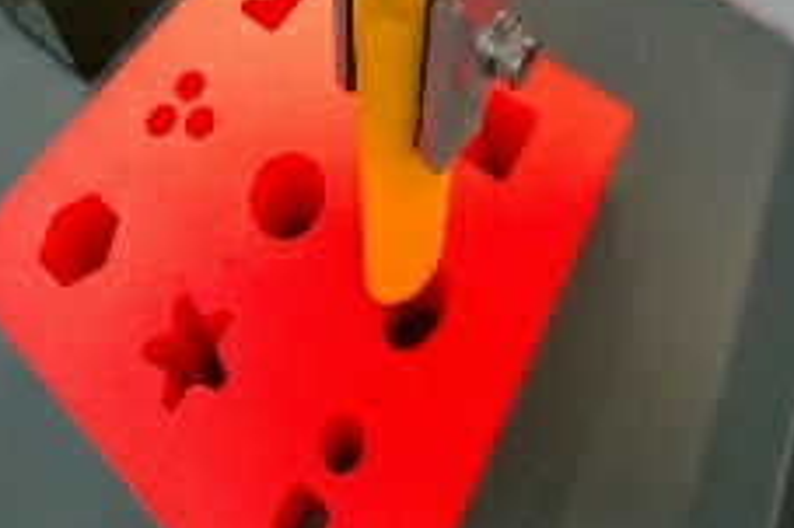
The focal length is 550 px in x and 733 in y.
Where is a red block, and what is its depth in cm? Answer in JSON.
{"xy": [316, 449], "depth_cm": 20.6}
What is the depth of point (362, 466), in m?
0.203
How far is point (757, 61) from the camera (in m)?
0.332
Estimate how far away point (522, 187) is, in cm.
24.7
